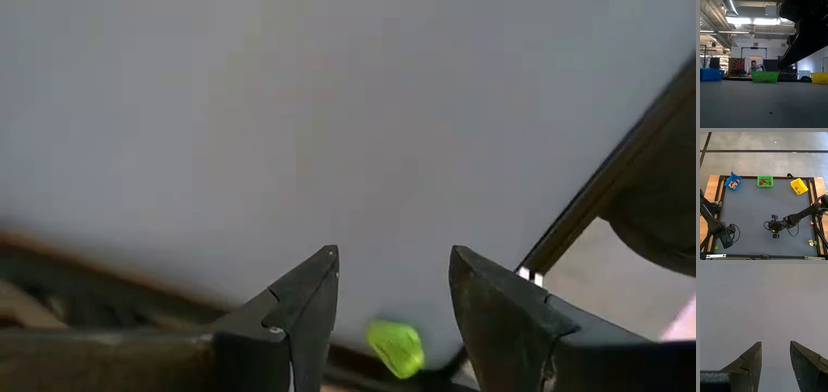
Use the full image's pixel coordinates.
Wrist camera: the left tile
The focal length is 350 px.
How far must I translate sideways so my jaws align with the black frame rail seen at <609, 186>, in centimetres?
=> Right by 14.2 centimeters
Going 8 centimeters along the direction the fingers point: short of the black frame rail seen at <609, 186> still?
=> Yes
